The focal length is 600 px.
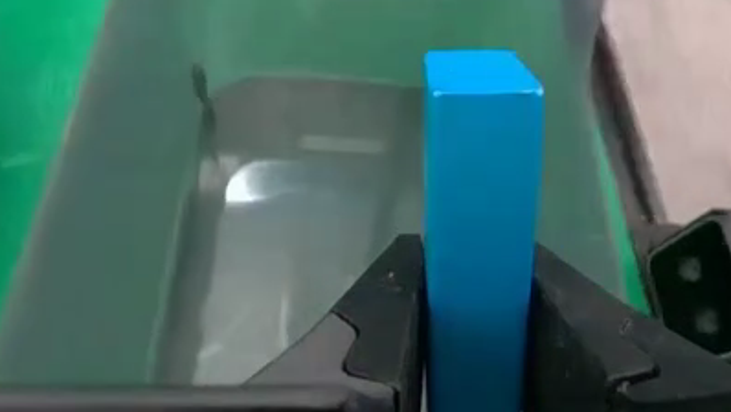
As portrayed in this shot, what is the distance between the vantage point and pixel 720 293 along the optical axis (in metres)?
0.18

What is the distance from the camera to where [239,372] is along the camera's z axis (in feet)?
0.62

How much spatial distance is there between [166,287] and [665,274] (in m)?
0.17

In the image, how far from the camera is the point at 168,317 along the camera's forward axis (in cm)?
19.4

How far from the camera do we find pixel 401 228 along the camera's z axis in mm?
215

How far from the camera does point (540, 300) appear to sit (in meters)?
0.08

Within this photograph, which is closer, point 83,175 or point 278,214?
point 83,175

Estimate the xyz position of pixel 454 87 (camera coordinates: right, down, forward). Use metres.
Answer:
(0.012, -0.015, 0.075)

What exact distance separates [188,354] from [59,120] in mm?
99

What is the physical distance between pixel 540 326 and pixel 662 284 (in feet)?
0.50

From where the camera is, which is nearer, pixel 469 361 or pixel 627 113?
pixel 469 361

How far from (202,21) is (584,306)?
171 millimetres

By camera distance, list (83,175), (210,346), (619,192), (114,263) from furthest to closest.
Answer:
(619,192)
(210,346)
(114,263)
(83,175)

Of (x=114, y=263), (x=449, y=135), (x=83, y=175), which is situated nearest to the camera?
(x=449, y=135)

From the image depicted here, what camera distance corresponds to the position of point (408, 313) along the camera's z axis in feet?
0.25

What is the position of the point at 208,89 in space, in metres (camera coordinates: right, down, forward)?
(-0.059, -0.045, 0.228)

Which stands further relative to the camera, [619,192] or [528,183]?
[619,192]

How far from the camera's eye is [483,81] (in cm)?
7.7

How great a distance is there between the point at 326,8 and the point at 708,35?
1.50 metres

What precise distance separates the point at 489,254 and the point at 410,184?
0.14m

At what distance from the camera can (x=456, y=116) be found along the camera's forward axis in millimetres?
73

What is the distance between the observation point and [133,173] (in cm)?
16.9

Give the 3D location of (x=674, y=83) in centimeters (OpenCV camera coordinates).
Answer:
(71.2, -28.0, 130.4)
